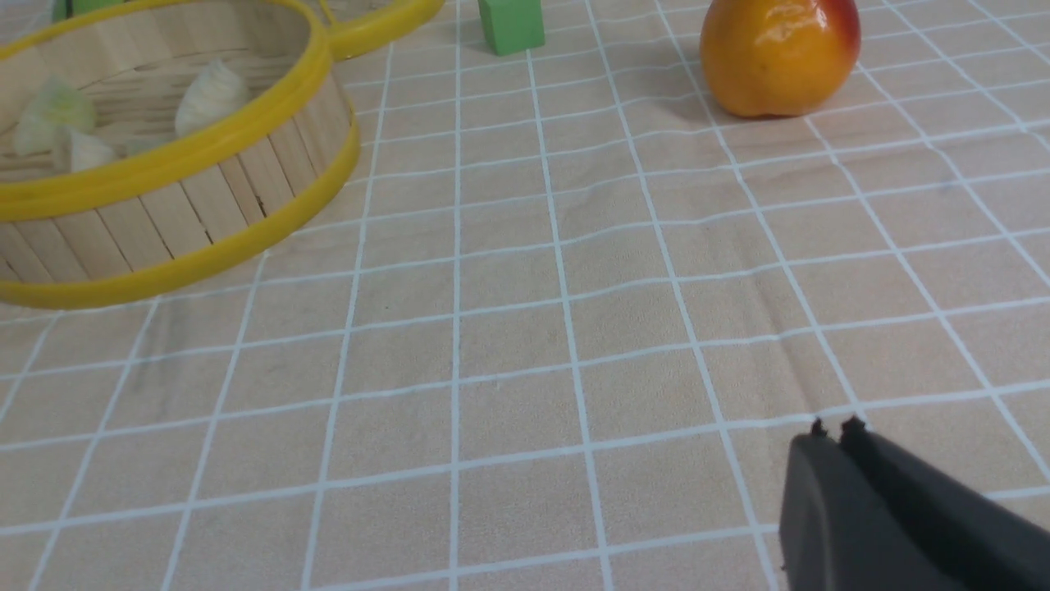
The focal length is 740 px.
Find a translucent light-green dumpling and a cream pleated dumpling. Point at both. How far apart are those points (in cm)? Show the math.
Translucent light-green dumpling: at (60, 107), depth ≈ 42.6 cm
Cream pleated dumpling: at (216, 95), depth ≈ 41.2 cm
Gap in the image plane ≈ 9.6 cm
Depth gap = 42.6 − 41.2 = 1.4 cm
Straight-line distance = √(gap in the image plane² + depth gap²) = √(9.6² + 1.4²) = 9.7 cm
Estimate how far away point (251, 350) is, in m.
0.327
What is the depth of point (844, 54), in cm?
37.4
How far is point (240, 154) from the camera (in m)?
0.349
